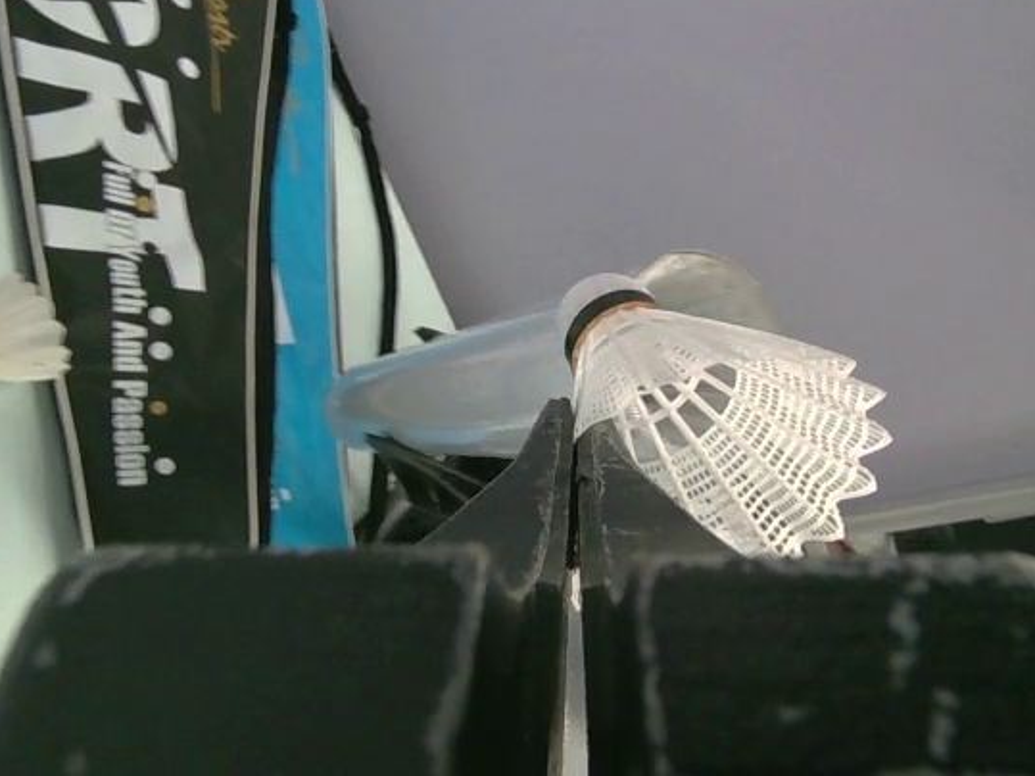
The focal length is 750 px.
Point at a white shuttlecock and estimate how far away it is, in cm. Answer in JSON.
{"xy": [12, 335], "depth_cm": 40.1}
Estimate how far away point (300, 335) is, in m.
0.650
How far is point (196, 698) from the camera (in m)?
0.031
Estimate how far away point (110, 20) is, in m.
0.540
